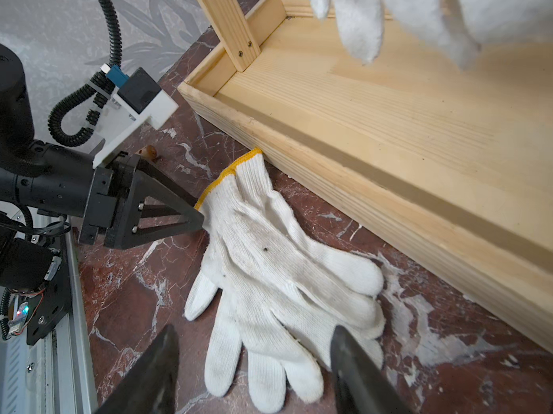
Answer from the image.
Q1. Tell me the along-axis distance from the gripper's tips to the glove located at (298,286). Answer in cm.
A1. 8.5 cm.

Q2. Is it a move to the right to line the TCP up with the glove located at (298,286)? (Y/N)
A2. Y.

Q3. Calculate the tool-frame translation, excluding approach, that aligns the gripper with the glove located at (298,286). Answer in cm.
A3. Right: 3.4 cm, down: 6.7 cm.

